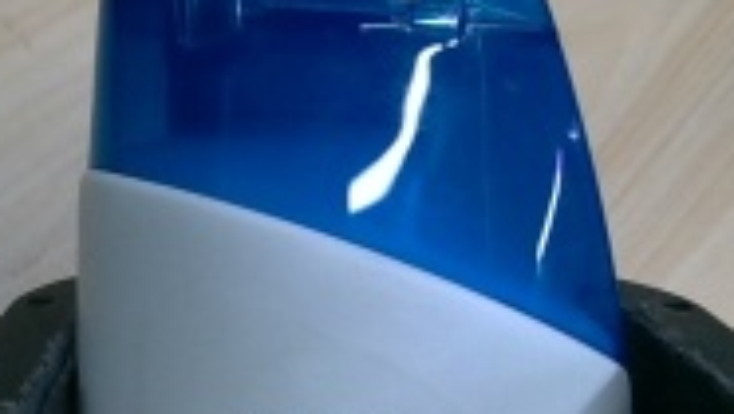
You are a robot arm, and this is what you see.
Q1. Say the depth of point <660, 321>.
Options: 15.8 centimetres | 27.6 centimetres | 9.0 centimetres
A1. 9.0 centimetres

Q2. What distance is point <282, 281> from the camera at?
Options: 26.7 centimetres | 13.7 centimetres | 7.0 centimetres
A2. 7.0 centimetres

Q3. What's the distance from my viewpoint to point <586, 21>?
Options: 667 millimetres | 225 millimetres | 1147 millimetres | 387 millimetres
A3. 225 millimetres

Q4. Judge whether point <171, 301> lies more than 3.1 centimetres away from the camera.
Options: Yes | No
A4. Yes

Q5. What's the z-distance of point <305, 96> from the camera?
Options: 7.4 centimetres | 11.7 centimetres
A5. 7.4 centimetres

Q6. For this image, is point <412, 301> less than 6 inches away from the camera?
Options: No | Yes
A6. Yes

